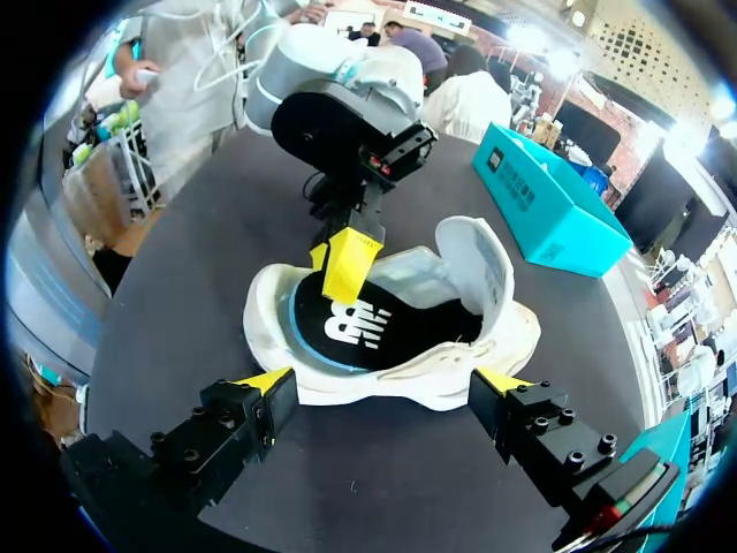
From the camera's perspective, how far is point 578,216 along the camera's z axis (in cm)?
28.1

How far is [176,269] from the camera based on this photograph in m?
0.227

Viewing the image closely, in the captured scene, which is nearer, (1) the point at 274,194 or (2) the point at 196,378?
(2) the point at 196,378

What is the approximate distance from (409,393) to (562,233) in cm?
35.6

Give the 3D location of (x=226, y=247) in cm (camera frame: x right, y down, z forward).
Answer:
(-20.5, -4.7, 26.3)

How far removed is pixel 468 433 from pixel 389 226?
286 millimetres

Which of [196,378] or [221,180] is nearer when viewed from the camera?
[196,378]

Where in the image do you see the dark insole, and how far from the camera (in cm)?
(347, 328), 14.9 cm

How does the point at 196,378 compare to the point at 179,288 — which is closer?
the point at 196,378

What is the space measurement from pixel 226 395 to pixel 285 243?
252mm

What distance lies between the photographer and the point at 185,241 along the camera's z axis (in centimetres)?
25.2

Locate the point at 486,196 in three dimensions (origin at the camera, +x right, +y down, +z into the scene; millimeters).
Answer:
(227, -194, 483)

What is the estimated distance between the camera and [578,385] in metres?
0.254

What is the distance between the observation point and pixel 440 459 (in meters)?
0.181

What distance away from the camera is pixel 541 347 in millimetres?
280

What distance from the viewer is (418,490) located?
0.160 m

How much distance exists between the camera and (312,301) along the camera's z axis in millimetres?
140

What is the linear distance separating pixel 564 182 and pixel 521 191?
339 mm
